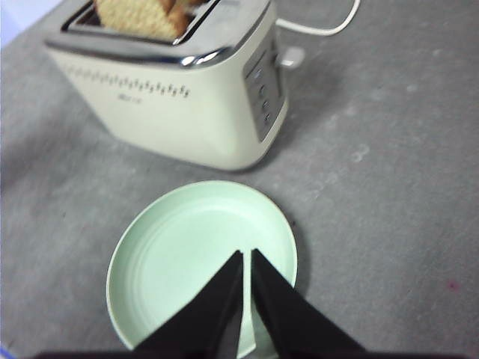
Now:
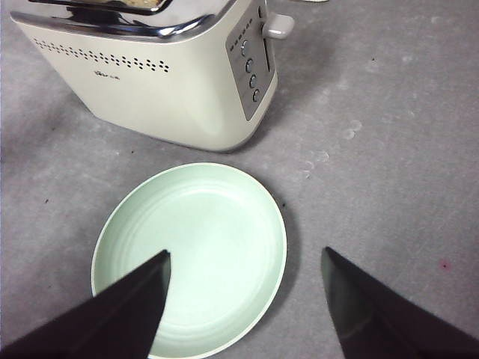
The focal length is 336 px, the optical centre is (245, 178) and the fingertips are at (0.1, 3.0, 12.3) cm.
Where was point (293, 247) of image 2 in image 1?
[303, 264]
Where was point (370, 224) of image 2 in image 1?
[378, 244]
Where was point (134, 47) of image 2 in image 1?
[157, 74]
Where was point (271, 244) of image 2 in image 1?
[281, 260]
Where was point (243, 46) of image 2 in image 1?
[257, 75]
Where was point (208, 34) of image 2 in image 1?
[226, 64]
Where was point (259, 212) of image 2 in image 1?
[270, 229]
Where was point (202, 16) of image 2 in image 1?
[221, 48]
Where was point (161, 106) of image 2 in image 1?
[178, 128]
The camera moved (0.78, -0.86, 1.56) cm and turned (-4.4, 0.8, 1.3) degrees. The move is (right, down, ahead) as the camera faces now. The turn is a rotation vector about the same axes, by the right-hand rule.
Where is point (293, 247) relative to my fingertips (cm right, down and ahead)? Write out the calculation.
In image 1: (303, 264)
Lens distortion: small, but there's too little parallax to triangulate reliably
Depth by eye ≈ 34.6 cm
Right of the camera = (x − centre x) × depth ÷ focal length = (293 − 245) × 34.6 ÷ 336 = 4.9 cm
Down from the camera = (y − centre y) × depth ÷ focal length = (247 − 178) × 34.6 ÷ 336 = 7.1 cm
From the fingertips = (right, down, depth) − fingertips = (4.9, 7.1, 34.6) − (0.1, 3.0, 12.3) = (4.8, 4.1, 22.3) cm
Between the fingers? no
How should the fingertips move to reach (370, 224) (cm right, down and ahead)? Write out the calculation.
In image 1: (378, 244)
Lens distortion: small
Corrected for the turn = (378, 244) rotated by (4.4, -0.8, -1.3) degrees = (372, 214)
Disparity in y = 214 − 224 = -10 px
Pixels from centre = 214 − 178 = 36 px
Depth = (focal length × move down − pixels from centre × move ahead) ÷ disparity = (336 × (-0.86) − 36 × 1.56) ÷ (-10) = (-288.96 − 56.16) ÷ (-10) = -345.12 ÷ (-10) = 34.5 cm
Right of the camera = (x − centre x) × depth ÷ focal length = (370 − 245) × 34.5 ÷ 336 = 12.8 cm
Down from the camera = (y − centre y) × depth ÷ focal length = (224 − 178) × 34.5 ÷ 336 = 4.7 cm
From the fingertips = (right, down, depth) − fingertips = (12.8, 4.7, 34.5) − (0.1, 3.0, 12.3) = (12.7, 1.7, 22.2) cm
Between the fingers? no
